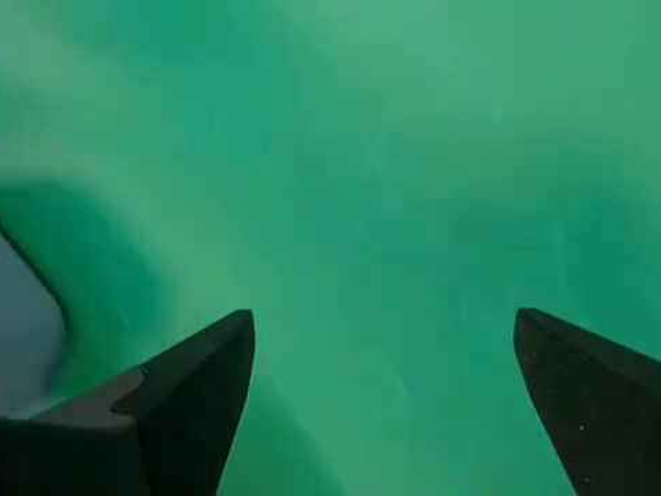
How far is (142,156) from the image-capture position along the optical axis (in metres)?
0.283

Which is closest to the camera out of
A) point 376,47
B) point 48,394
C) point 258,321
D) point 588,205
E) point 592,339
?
point 592,339

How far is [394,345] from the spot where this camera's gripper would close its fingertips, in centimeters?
11.5

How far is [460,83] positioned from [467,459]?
17.1cm

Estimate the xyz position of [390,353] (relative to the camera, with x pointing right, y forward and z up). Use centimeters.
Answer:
(3.0, 22.1, -5.2)

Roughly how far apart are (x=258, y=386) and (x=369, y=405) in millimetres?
72

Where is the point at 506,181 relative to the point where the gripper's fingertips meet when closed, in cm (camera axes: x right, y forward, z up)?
(6.0, 7.5, 4.7)

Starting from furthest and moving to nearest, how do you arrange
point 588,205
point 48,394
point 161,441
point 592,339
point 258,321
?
point 48,394 → point 258,321 → point 588,205 → point 592,339 → point 161,441

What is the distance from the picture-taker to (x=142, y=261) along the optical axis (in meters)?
0.298

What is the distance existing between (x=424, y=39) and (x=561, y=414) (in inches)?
6.34

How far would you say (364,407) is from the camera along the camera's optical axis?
0.233 m

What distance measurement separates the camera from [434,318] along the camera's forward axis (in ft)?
0.679

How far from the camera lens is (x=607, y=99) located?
0.162 metres

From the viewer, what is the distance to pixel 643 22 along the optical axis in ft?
0.505

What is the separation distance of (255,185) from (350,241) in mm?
64

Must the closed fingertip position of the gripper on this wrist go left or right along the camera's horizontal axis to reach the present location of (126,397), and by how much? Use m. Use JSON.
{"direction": "left", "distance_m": 0.042}

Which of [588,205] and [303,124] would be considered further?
[303,124]

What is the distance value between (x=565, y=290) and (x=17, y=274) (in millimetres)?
353

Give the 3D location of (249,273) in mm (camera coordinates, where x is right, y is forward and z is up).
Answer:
(-46, 256, -15)

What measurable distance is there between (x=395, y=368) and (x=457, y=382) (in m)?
0.031

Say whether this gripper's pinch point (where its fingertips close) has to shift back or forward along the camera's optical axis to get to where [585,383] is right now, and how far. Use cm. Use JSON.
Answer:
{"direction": "back", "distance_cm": 3.1}

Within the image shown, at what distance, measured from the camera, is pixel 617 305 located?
0.558ft

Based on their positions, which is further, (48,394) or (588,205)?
(48,394)

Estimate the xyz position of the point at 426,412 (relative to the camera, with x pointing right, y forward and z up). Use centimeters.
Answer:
(4.7, 21.6, -8.0)

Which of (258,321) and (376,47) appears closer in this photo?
(376,47)

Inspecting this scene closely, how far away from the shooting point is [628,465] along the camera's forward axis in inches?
2.69

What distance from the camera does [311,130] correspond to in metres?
0.223
